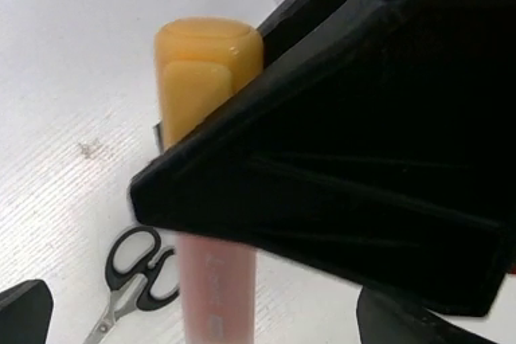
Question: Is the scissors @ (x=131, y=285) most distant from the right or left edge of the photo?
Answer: Right

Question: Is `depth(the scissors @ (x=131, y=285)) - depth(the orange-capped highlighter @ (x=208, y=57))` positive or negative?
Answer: Positive

